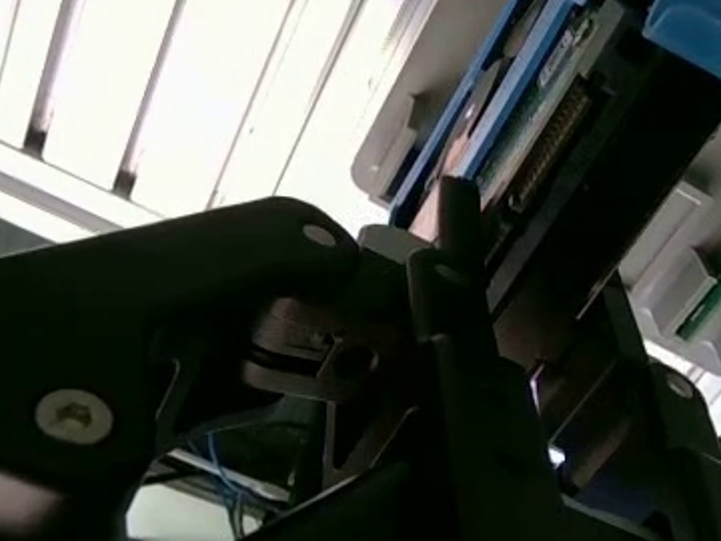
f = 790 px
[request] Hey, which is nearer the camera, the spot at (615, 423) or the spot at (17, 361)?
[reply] the spot at (17, 361)
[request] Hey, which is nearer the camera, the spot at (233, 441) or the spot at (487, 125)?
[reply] the spot at (487, 125)
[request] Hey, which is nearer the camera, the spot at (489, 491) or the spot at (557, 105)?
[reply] the spot at (489, 491)
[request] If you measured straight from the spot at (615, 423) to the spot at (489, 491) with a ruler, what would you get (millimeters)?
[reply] 52 mm
